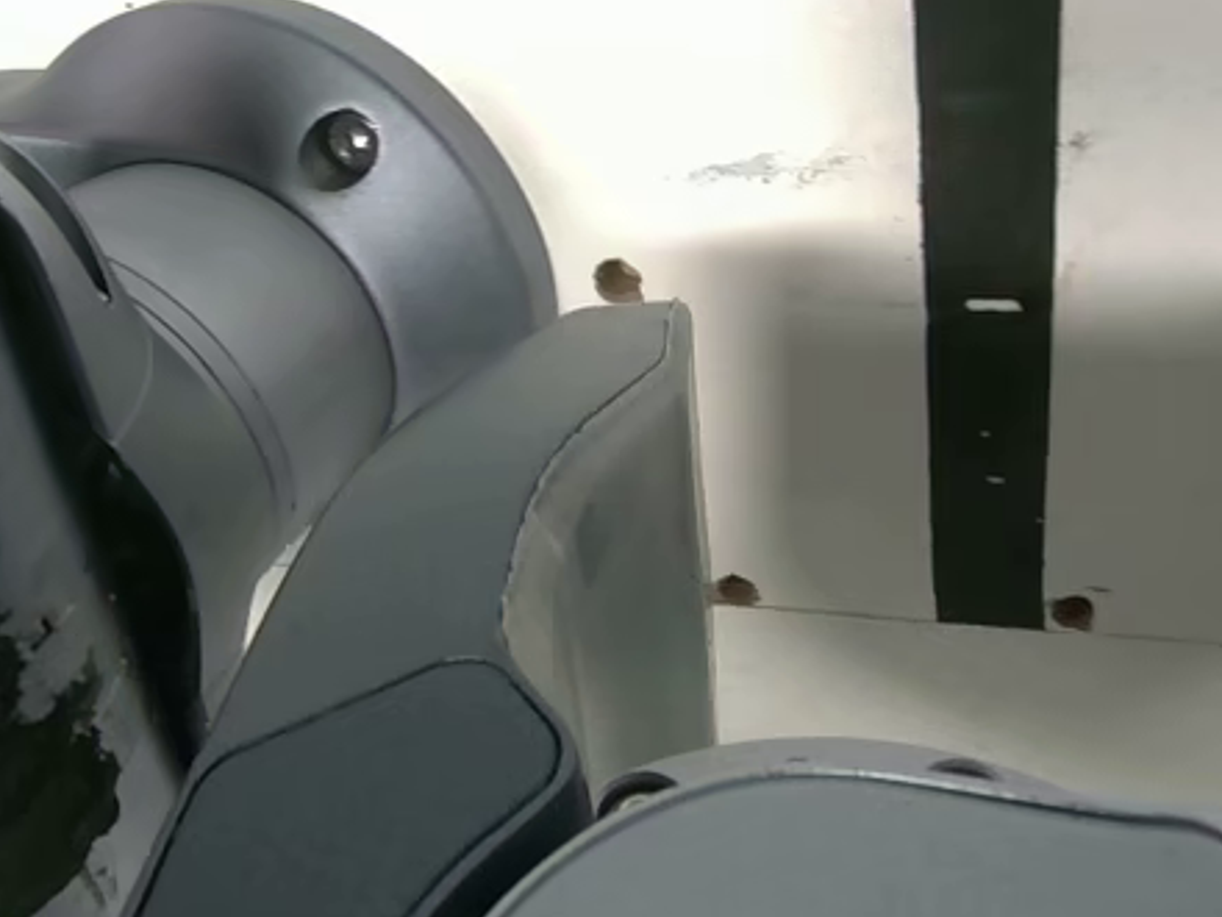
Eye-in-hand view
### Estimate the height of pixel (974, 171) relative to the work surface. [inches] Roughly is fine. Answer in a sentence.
It's 0 inches up.

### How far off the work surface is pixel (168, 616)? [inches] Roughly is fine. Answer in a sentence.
It's 3 inches up.

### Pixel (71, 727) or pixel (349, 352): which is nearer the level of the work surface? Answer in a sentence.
It's pixel (349, 352).

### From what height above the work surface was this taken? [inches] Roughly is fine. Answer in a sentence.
It's 6 inches up.

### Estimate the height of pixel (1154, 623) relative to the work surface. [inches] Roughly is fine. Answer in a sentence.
Its height is 0 inches.

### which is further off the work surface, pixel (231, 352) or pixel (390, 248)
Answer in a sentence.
It's pixel (231, 352).

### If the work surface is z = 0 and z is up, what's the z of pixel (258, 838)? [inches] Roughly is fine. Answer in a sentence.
It's 5 inches up.

